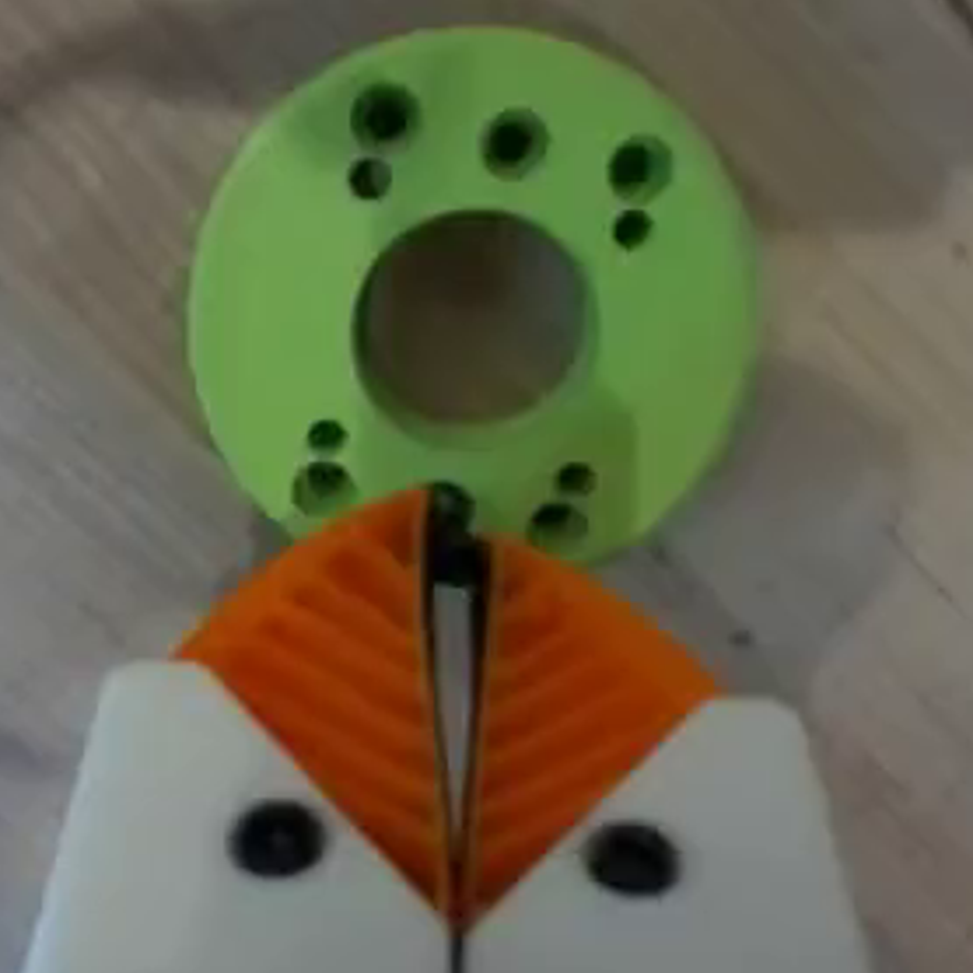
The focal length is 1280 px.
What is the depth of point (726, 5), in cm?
19.9
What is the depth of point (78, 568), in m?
0.228
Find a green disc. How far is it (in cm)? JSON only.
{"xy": [456, 120], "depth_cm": 18.5}
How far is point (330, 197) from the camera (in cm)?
18.9
